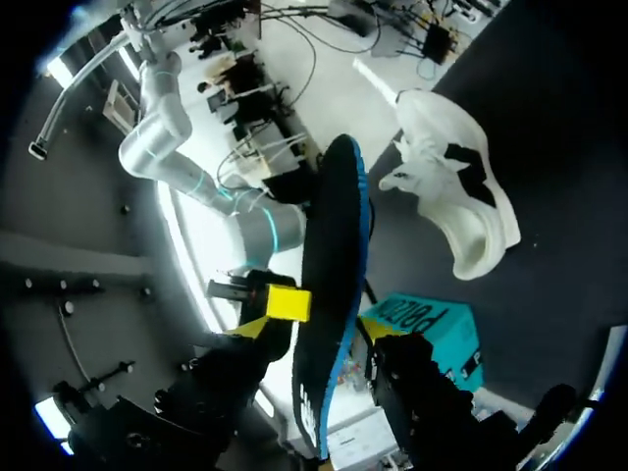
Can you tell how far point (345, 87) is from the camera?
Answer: about 1451 millimeters
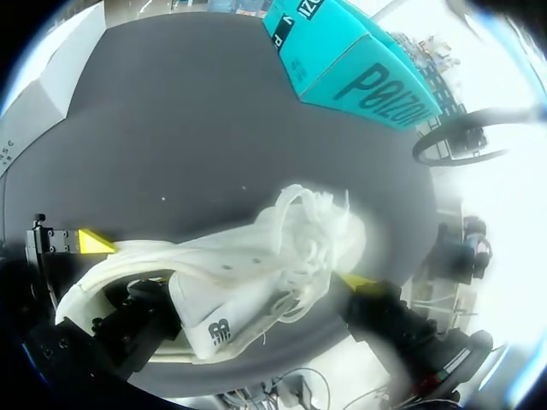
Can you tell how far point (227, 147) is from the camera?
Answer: about 191 millimeters
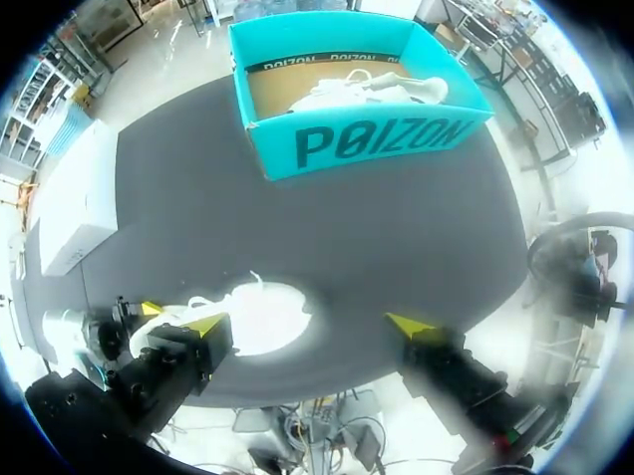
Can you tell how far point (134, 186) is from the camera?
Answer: about 315 millimeters
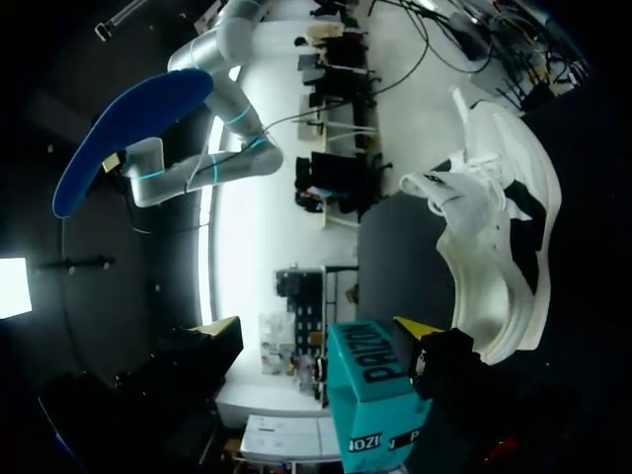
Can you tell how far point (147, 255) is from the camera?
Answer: about 2280 millimeters
